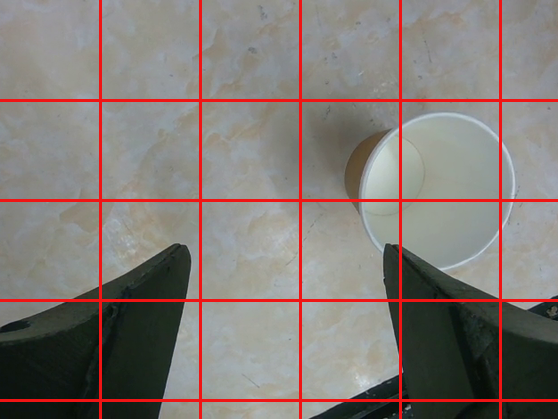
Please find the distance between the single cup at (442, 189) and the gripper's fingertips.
Around 169mm, I'd say.

